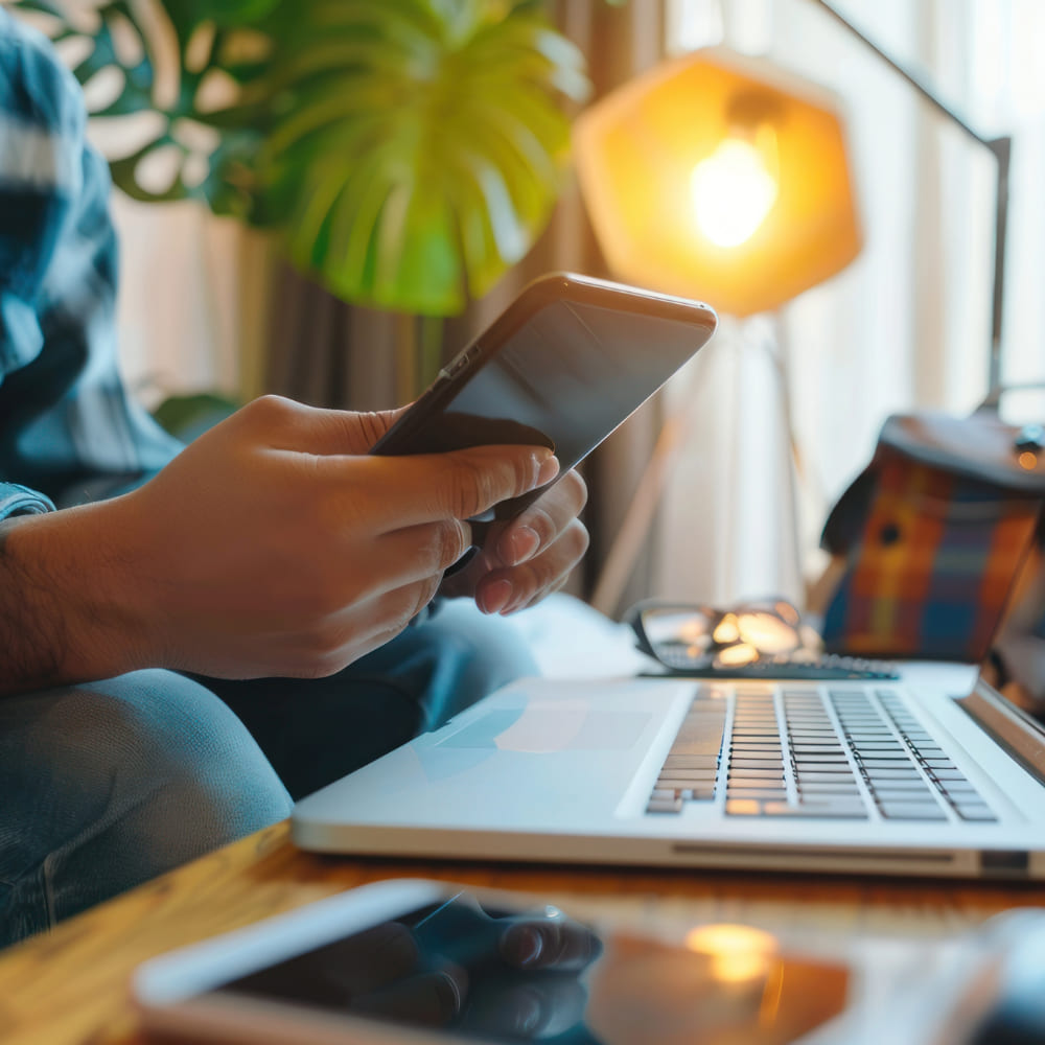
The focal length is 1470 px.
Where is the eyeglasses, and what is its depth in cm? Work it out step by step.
Location: (723, 634)
Edge pixels: (627, 622), (819, 641)
Size in pixels = √((819 − 627)² + (641 − 622)²) = 193 px
Physical size ≈ 11.3 cm
Distance = focal length × physical size ÷ size in pixels = 1470 × 11.3 ÷ 193 = 86.1 cm
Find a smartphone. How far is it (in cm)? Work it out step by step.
Location: (556, 373)
Edge pixels: (371, 451), (703, 304)
Size in pixels = √((703 − 371)² + (451 − 304)²) = 363 px
Physical size ≈ 12.0 cm
Distance = focal length × physical size ÷ size in pixels = 1470 × 12.0 ÷ 363 = 48.6 cm
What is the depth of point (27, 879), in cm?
46.3
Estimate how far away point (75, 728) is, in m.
0.481
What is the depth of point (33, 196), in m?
0.676
